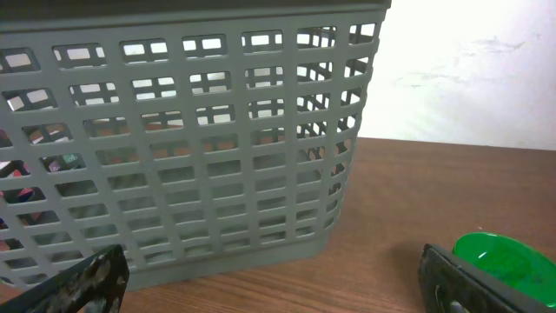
**Question:** How much approach distance remains between the fingertips and the basket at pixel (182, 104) in centimetres? Return JSON.
**Answer:** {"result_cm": 11.0}

**Question:** Camera frame question: should the TCP go up or down to point at the basket? Return JSON.
**Answer:** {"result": "up"}

**Question:** To grab the basket, do I steer left or right? Return JSON.
**Answer:** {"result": "left"}

